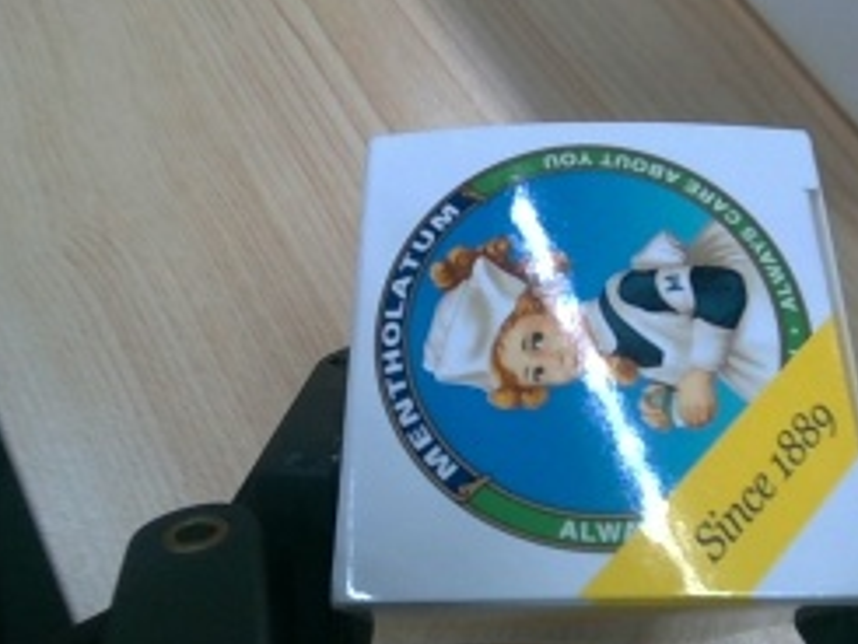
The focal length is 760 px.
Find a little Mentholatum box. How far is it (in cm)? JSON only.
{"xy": [607, 449], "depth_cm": 6.3}
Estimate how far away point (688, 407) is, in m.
0.064
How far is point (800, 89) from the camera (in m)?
0.161
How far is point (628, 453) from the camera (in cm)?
6.3
